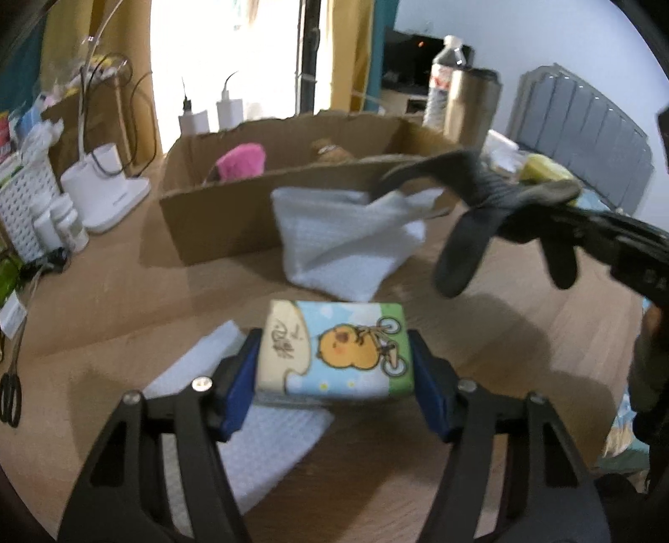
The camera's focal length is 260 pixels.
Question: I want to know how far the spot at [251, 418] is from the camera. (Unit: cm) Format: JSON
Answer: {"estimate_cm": 10.4}

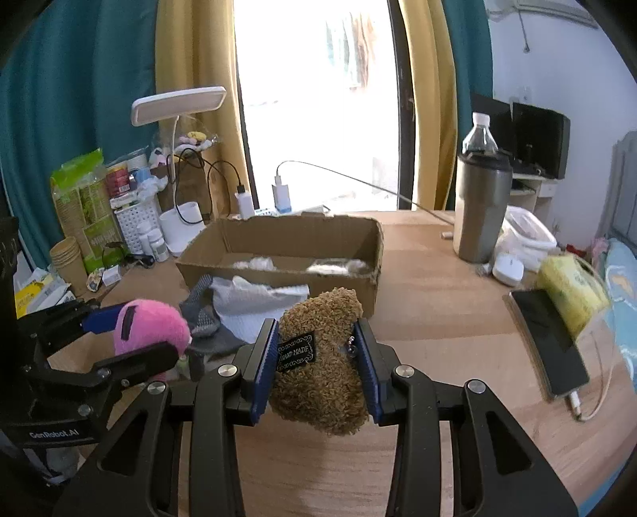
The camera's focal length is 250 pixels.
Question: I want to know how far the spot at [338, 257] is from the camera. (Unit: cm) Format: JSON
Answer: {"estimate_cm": 36.6}

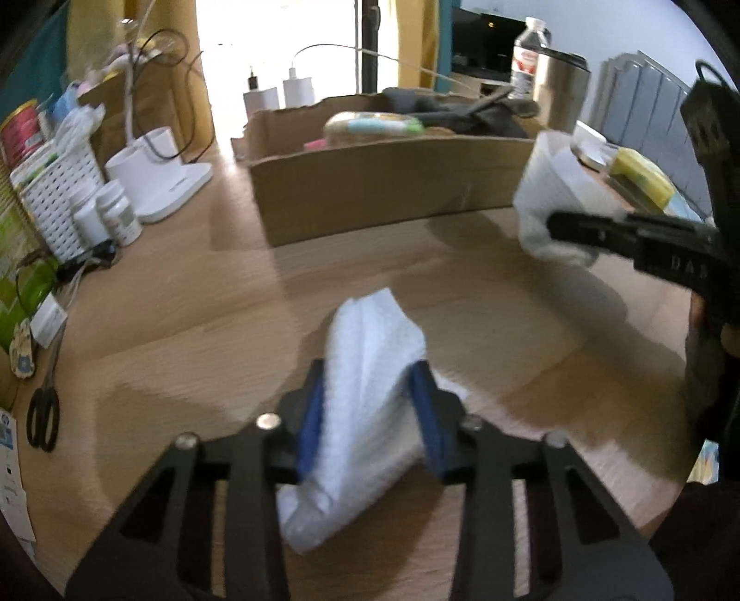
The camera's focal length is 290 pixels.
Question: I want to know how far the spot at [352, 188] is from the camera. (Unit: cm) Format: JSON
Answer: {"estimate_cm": 16.0}

